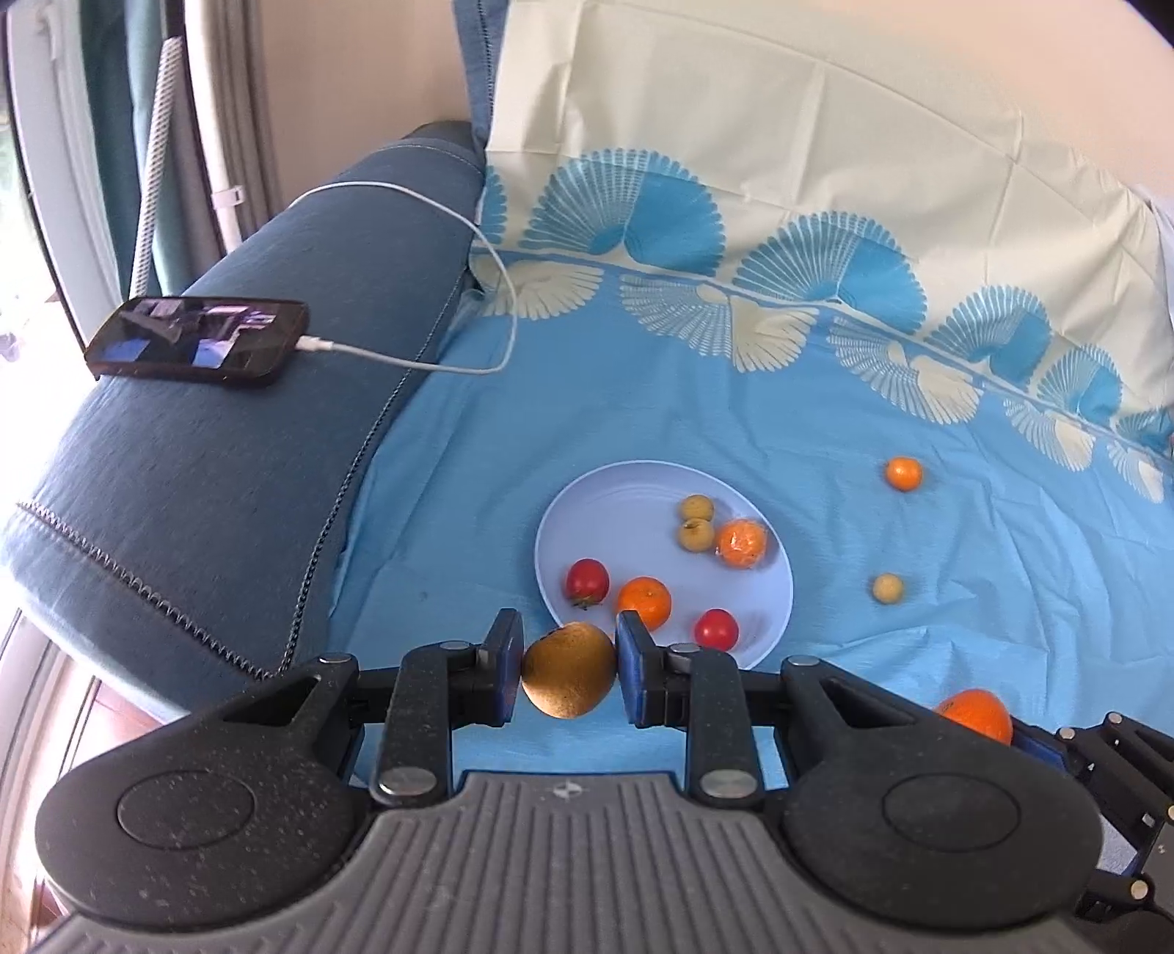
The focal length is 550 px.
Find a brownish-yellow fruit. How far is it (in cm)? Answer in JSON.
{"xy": [569, 668], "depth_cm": 13.1}
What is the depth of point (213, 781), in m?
0.05
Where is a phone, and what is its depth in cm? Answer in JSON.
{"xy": [199, 342], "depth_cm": 26.7}
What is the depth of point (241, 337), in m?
0.28
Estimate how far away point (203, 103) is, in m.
0.45
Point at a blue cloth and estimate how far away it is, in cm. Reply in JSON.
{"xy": [808, 456], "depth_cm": 50.0}
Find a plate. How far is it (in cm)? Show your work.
Location: (588, 500)
Edge pixels: (539, 524), (793, 586)
Size in pixels = sqrt((793 - 539)^2 + (586 - 524)^2) = 261 px
Actual size ≈ 19.5 cm
Distance = focal length * actual size / size in pixels = 550 * 19.5 / 261 = 41.1 cm
